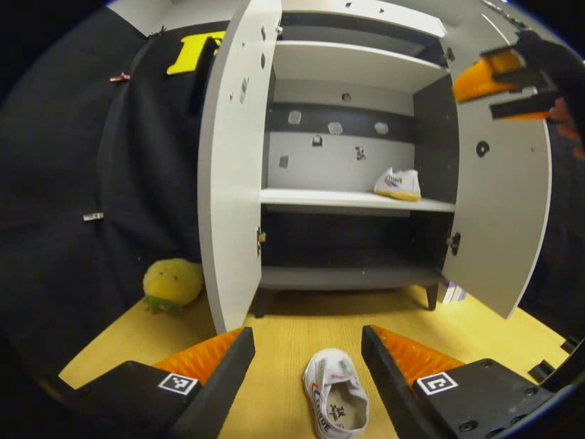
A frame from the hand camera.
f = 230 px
The depth of the yellow floor at x=280, y=362 is 361 mm.
As the crow flies, the yellow floor at x=280, y=362 to the yellow plush toy at x=173, y=285 is 357 mm.
The direct distance between the spot at x=266, y=146 and the spot at x=371, y=267 works out to 475 mm.
The estimated depth of the yellow plush toy at x=173, y=285 from the camera is 529 mm.
The camera sees the spot at x=312, y=330 at a depth of 472 mm.
Comparing how far the spot at x=266, y=146 and the spot at x=323, y=284 are from the camera, the nearer is the spot at x=323, y=284.
Seen from the camera, the spot at x=371, y=267 lies at a depth of 553 mm.
